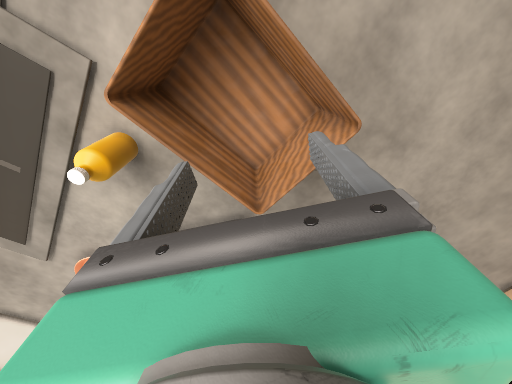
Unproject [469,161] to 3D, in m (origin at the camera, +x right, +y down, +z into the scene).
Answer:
(0.729, -0.104, 0.742)

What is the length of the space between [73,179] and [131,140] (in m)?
0.208

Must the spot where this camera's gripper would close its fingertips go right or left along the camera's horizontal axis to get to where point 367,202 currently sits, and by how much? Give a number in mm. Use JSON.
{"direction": "right", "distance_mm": 41}

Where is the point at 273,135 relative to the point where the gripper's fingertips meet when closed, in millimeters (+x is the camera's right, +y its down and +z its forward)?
(59, -147, 484)

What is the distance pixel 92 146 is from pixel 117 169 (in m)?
0.076

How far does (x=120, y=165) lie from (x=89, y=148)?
80 millimetres

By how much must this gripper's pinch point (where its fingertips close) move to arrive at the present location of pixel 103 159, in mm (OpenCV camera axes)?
(-369, -53, 350)

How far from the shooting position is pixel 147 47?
408mm

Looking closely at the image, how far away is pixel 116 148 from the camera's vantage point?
584mm

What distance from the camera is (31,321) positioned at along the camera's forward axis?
1.126 meters

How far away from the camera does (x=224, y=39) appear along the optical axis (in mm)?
542

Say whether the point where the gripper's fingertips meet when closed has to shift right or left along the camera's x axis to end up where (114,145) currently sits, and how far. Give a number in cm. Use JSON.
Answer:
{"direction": "left", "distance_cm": 37.6}

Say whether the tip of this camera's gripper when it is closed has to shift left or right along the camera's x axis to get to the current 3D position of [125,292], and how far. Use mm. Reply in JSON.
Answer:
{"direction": "left", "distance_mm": 31}

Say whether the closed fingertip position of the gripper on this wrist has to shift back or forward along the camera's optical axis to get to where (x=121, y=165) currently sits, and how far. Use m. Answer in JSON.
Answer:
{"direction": "forward", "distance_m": 0.415}

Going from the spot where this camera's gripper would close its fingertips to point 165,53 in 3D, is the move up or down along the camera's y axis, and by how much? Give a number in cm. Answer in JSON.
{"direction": "up", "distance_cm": 28.2}

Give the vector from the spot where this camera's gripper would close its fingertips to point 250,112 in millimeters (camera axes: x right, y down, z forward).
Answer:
(-11, -205, 448)

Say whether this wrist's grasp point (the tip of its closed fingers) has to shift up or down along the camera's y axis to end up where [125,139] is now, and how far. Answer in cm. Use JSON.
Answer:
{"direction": "up", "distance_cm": 12.7}

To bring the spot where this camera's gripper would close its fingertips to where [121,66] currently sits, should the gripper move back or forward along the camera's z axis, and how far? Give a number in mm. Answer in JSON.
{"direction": "forward", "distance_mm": 202}

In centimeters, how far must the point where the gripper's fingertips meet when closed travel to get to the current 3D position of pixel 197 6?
46.4

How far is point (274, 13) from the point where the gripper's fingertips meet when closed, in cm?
31.7
